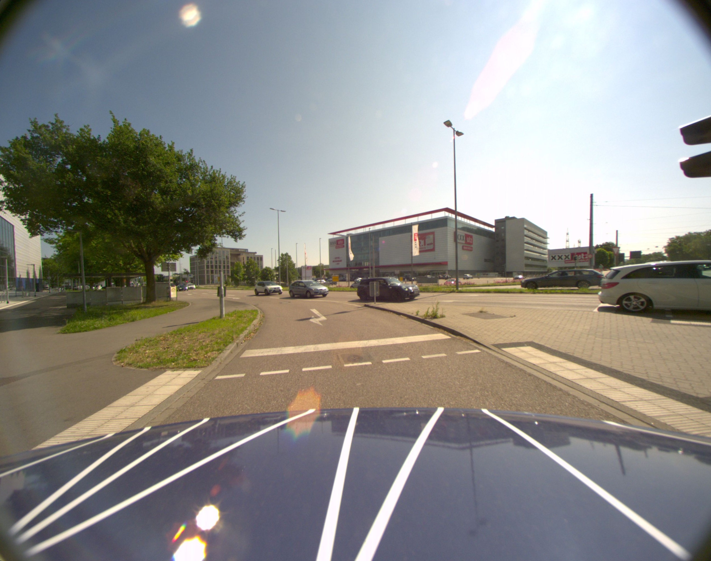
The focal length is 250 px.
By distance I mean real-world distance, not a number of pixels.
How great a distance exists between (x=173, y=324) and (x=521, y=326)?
41.1ft

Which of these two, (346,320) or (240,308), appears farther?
(240,308)

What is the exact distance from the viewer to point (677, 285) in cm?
709

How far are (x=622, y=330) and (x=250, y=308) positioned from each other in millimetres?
15378

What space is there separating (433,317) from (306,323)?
465 cm

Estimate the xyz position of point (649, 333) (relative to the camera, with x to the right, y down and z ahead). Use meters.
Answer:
(6.69, 1.15, 5.70)

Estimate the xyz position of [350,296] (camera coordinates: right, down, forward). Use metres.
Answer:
(-0.56, 1.08, 21.05)

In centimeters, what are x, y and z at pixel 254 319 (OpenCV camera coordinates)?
(-427, 150, 1041)

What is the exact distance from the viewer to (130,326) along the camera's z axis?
33.7 feet

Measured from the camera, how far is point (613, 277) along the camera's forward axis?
8.15 metres

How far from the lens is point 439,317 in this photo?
8.59m

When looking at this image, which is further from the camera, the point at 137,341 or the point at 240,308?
the point at 240,308

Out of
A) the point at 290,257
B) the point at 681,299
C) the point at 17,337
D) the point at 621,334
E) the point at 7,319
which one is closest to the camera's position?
the point at 621,334

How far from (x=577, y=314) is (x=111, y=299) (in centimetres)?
2778

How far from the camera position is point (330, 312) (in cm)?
1239

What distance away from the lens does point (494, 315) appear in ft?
28.0

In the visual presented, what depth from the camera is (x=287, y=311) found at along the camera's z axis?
44.8ft

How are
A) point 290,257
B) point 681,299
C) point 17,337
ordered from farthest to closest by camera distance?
point 290,257 → point 17,337 → point 681,299

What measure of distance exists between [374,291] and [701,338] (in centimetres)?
1036

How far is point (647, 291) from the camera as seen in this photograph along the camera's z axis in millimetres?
7438

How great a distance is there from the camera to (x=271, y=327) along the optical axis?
29.6ft

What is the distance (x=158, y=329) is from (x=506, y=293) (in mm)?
17742

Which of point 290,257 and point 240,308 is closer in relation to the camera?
point 240,308
